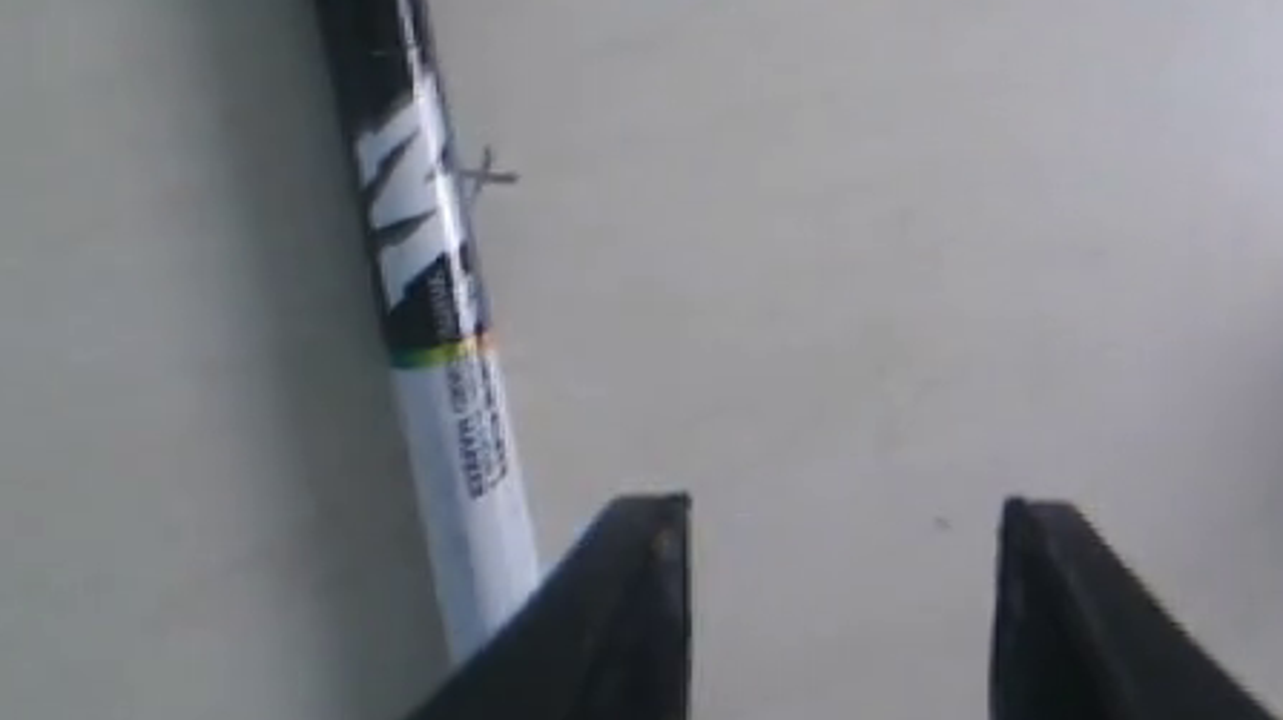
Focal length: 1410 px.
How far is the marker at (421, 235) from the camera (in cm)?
19.2
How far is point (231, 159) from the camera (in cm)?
20.5
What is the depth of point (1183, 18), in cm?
27.7
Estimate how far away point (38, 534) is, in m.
0.20
